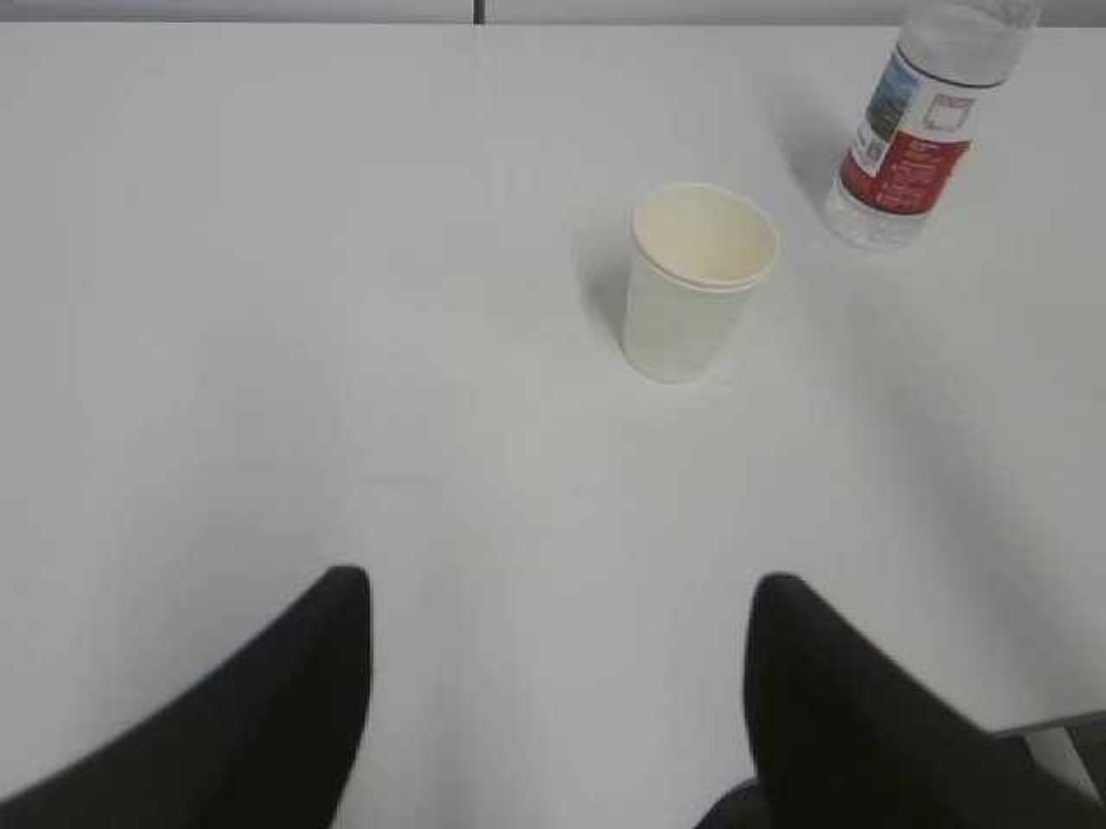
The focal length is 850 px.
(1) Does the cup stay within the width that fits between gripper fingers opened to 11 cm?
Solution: yes
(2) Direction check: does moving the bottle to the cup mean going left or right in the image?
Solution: left
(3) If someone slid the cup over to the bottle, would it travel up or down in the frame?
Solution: up
